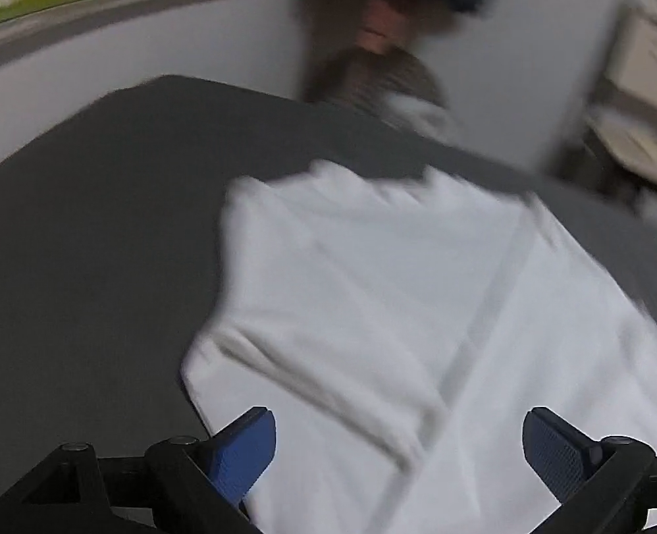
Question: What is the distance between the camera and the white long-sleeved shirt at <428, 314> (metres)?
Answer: 0.383 m.

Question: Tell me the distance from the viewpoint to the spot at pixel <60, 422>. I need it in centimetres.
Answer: 23.7 cm.

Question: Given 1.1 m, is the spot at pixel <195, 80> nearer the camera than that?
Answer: Yes.

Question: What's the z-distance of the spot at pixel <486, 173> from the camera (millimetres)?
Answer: 638 mm.

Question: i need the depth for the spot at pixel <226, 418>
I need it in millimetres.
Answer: 269 mm.

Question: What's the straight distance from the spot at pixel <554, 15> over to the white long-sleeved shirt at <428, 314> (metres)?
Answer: 1.578 m.

